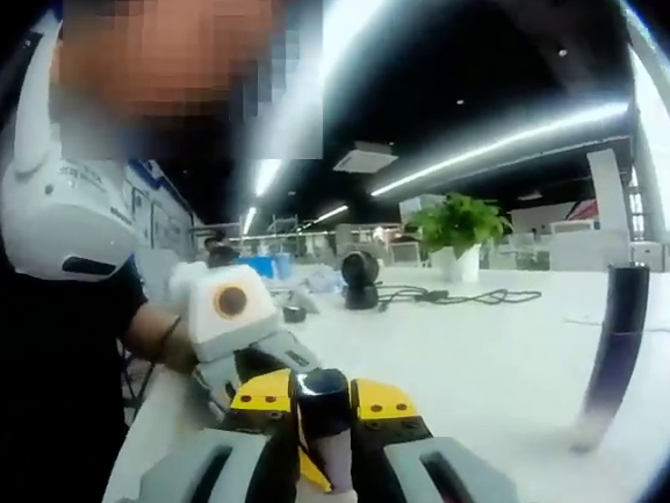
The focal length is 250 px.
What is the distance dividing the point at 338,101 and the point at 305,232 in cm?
328.7

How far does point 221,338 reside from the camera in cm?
17.1

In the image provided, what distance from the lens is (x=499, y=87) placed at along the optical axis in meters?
1.903

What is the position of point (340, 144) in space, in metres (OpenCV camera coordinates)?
(0.093, -1.696, 3.655)

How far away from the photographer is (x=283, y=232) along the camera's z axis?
546.4 centimetres

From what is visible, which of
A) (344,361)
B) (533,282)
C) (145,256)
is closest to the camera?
(344,361)

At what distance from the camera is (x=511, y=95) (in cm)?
196.1

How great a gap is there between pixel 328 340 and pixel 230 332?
0.233 metres

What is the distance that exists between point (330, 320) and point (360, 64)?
2502 mm

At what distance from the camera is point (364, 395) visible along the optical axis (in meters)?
0.084

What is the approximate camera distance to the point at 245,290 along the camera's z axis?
0.193m

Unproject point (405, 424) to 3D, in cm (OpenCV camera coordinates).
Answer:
(2.3, 5.7, 6.4)

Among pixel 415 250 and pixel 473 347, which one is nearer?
pixel 473 347

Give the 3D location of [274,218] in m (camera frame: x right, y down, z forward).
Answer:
(-1.372, -0.745, 5.479)

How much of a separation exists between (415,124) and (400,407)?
3.643 metres

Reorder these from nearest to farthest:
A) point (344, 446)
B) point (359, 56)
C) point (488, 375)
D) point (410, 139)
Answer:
point (344, 446) < point (488, 375) < point (359, 56) < point (410, 139)

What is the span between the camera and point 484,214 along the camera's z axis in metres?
0.698

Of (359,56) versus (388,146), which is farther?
(388,146)

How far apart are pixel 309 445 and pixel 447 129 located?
3.864 meters

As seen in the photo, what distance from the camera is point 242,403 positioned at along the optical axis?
0.073 m

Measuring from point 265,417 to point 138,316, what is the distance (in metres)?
0.329

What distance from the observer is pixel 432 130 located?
311.2 cm

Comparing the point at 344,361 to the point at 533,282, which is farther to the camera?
the point at 533,282
